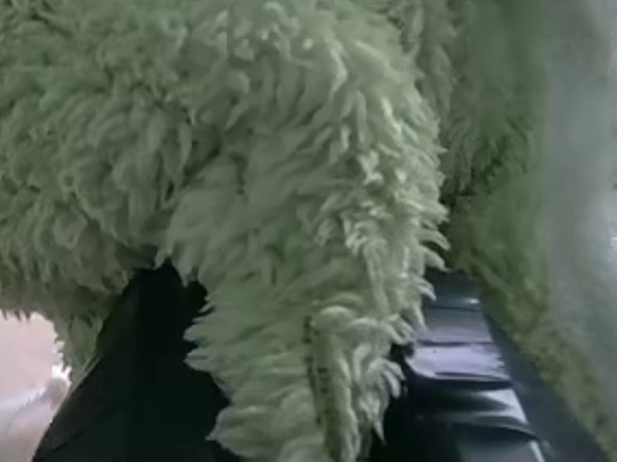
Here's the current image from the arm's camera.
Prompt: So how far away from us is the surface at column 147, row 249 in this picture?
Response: 73 mm or so.

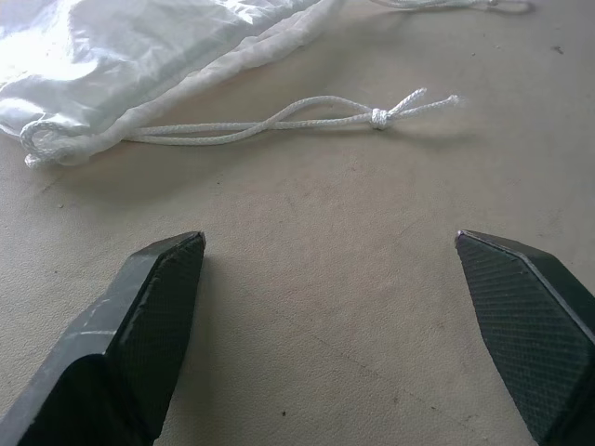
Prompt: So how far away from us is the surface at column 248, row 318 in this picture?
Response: 96 mm or so.

